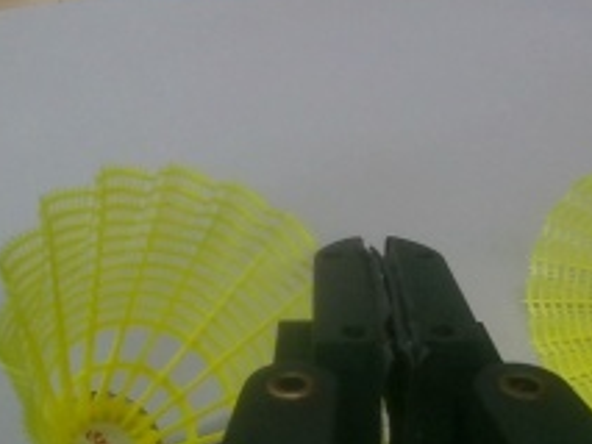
Camera-to-point at (54, 187) range? Tell me briefly. Answer: Roughly 211 mm from the viewpoint.
Camera-to-point at (337, 84) range? Tell me briefly. Answer: Roughly 255 mm from the viewpoint.
Camera-to-point at (90, 437) range? Tell me briefly. Answer: Roughly 143 mm from the viewpoint.
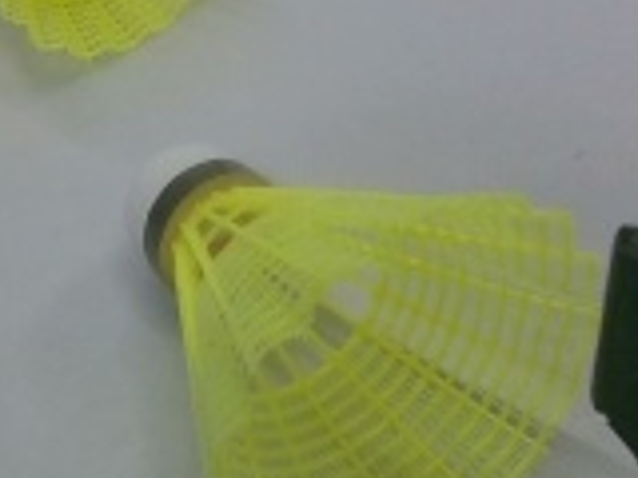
Camera-to-point at (576, 145) range? Tell me briefly. Answer: Roughly 189 mm from the viewpoint.
Camera-to-point at (508, 109) range? Tell me briefly. Answer: Roughly 196 mm from the viewpoint.
Camera-to-point at (588, 316) range? Tell me briefly. Answer: Roughly 161 mm from the viewpoint.
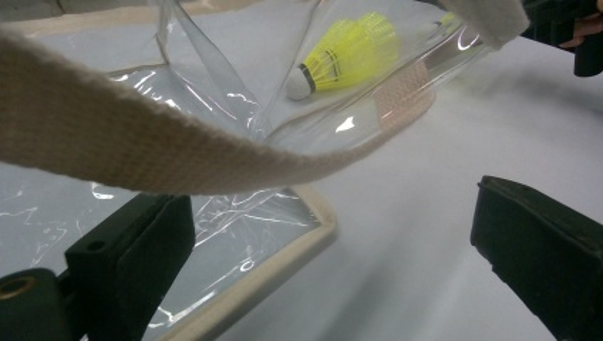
Camera-to-point at (404, 299) range? Tell me briefly. Answer: Roughly 161 mm from the viewpoint.
Camera-to-point at (243, 71) range? Tell me briefly. Answer: Roughly 312 mm from the viewpoint.
Camera-to-point at (211, 291) range? Tell me briefly. Answer: Roughly 149 mm from the viewpoint.
